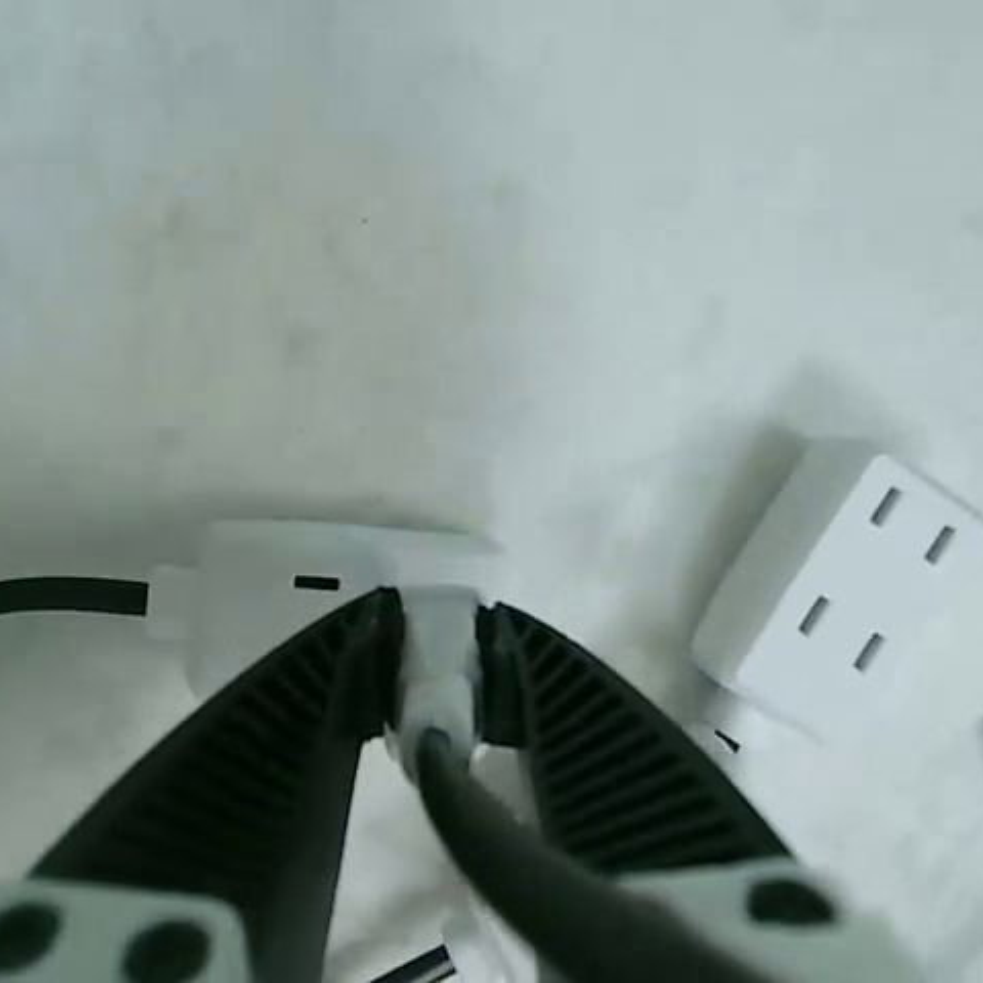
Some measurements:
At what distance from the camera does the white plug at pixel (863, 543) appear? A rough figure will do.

6 in

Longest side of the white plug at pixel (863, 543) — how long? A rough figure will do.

2 in

